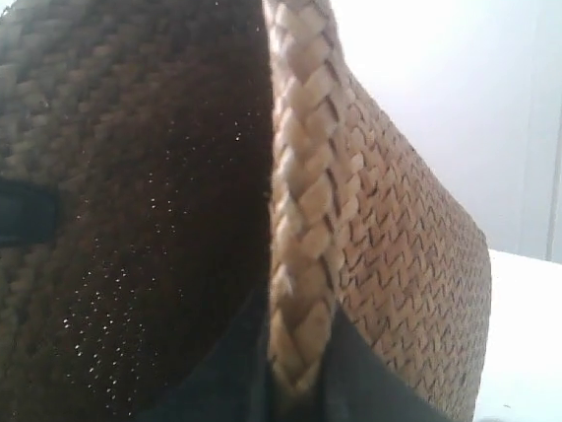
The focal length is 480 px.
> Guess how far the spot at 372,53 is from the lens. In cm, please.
Approximately 78.4 cm
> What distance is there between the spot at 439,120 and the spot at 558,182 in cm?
Approximately 19.5 cm
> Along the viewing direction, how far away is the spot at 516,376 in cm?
Approximately 50.7 cm
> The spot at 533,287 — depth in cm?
Approximately 61.4 cm
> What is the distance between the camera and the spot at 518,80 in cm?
Approximately 67.2 cm
